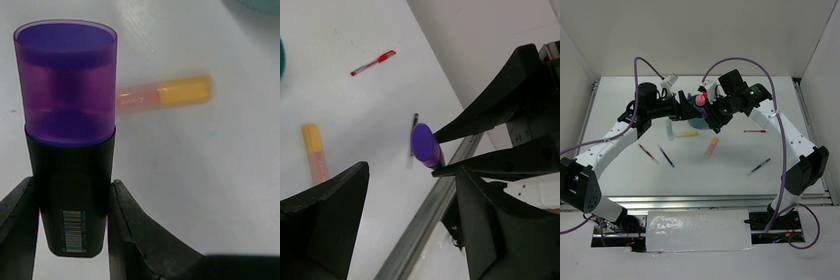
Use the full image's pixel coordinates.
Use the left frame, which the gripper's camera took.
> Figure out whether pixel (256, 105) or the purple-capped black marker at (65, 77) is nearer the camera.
purple-capped black marker at (65, 77)
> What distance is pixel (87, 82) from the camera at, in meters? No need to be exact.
0.10
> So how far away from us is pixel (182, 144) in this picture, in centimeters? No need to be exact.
38
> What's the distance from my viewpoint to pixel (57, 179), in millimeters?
122
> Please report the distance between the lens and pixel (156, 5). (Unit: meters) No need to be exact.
0.35
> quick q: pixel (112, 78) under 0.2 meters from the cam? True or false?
True
